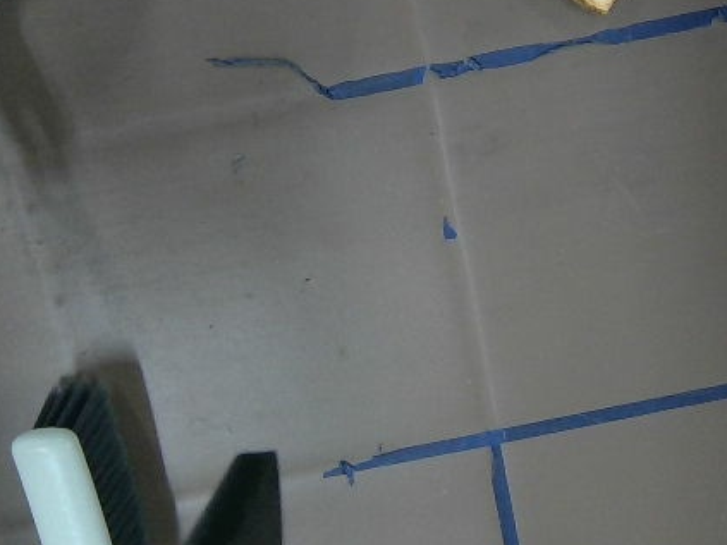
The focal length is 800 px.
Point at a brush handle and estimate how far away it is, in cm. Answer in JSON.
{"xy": [54, 471], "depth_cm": 44.8}
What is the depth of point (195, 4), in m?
0.456
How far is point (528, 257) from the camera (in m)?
0.497
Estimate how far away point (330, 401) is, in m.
0.511
